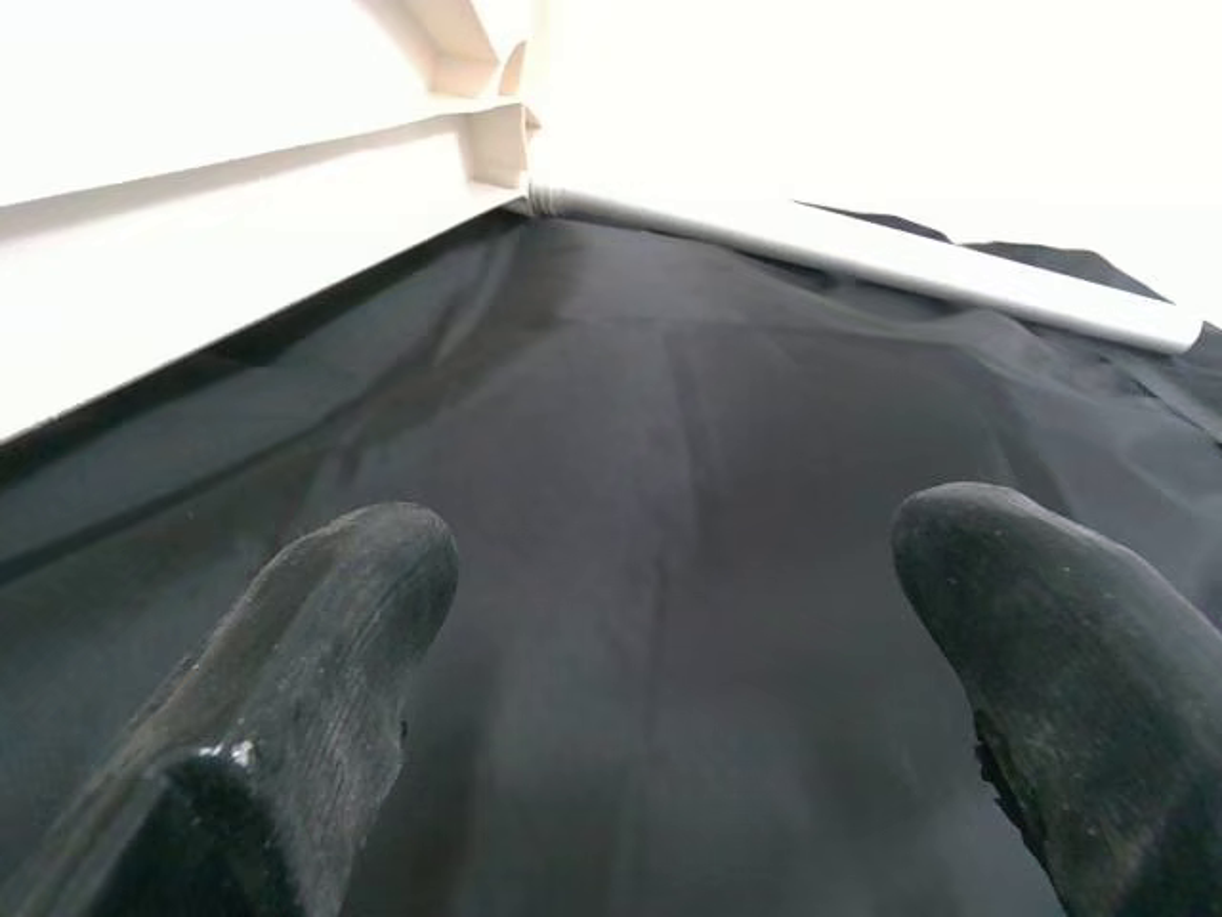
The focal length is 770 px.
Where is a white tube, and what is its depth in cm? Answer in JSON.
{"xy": [795, 234], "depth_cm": 42.4}
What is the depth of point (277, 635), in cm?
6.7
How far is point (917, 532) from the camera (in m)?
0.096
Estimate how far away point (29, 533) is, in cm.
18.2
